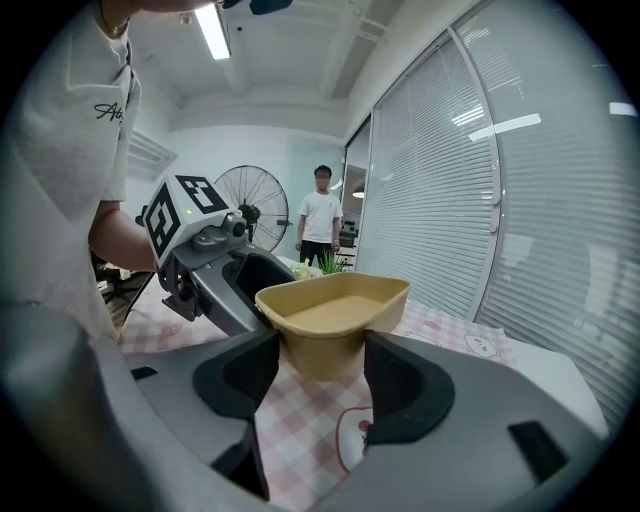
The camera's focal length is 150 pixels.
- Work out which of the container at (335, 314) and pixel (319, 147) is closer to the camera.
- The container at (335, 314).
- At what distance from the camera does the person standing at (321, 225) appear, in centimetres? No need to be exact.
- About 156 cm.
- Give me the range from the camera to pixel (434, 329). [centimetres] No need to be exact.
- About 27 cm.
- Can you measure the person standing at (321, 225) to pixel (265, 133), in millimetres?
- About 1724 mm.
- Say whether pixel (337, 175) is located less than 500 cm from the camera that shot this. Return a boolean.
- True
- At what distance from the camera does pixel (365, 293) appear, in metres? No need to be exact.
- About 0.17 m.
